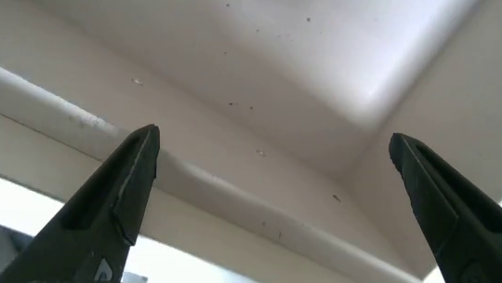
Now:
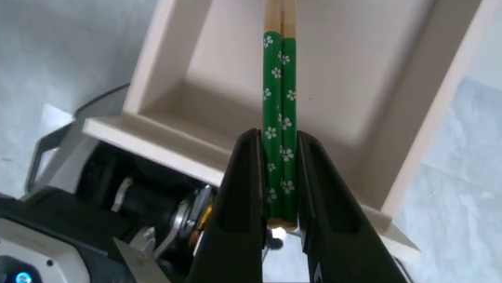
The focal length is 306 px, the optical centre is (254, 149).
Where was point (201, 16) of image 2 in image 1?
out of view
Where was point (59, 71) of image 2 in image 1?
out of view
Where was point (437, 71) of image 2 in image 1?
out of view
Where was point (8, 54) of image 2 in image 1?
out of view
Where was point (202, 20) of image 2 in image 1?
out of view
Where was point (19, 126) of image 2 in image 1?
out of view
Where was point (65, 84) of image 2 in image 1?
out of view
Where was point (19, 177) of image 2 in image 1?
out of view
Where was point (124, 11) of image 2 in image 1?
out of view
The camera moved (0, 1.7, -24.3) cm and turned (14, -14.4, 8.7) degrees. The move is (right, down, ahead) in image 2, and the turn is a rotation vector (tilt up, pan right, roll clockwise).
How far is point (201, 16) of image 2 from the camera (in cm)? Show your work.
In image 1: out of view, so can't triangulate
Estimated depth ≈ 46.7 cm
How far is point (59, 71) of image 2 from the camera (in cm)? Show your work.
In image 1: out of view, so can't triangulate
Estimated depth ≈ 92.0 cm
